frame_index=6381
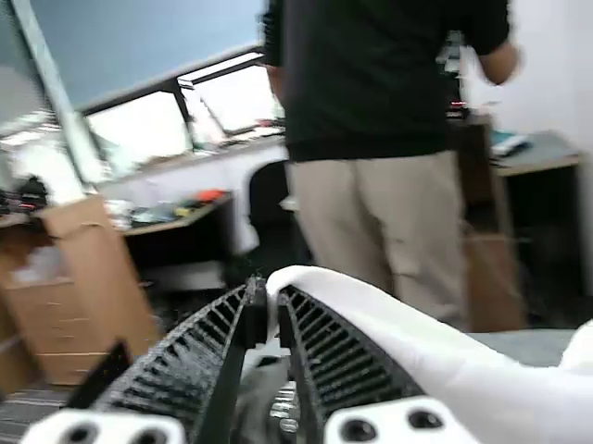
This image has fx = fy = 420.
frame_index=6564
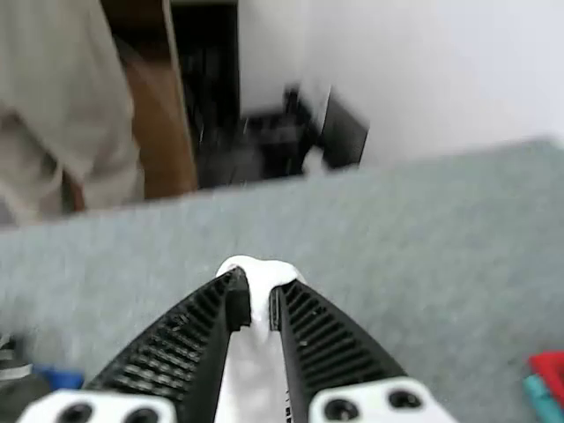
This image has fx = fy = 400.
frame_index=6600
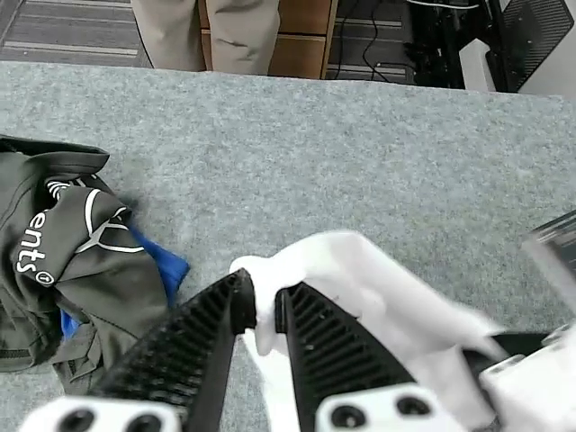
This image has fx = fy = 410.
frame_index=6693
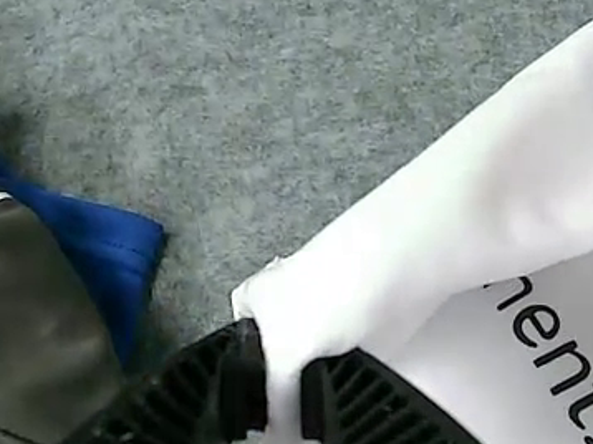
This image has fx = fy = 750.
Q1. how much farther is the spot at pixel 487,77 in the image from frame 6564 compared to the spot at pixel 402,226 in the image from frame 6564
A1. ~31 centimetres

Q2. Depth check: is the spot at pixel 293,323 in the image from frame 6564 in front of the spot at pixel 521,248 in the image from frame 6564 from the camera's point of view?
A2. Yep

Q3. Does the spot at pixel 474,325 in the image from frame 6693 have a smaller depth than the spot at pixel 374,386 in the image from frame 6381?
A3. Nope

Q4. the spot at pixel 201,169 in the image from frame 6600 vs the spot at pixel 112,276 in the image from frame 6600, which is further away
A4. The spot at pixel 201,169 in the image from frame 6600

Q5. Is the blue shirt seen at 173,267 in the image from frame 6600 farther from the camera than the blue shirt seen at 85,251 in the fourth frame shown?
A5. Yep

